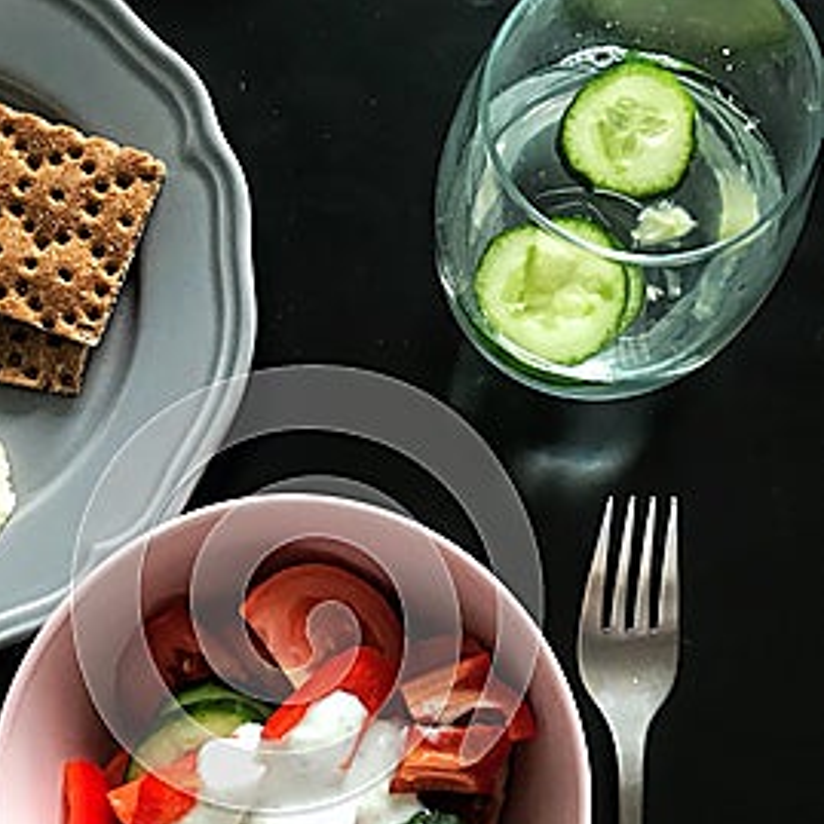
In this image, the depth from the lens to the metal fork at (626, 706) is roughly 888 mm.
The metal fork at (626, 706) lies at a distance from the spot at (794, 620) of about 55 mm.
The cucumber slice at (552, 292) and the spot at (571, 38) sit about 74 mm from each other.
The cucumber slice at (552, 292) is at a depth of 863 mm.
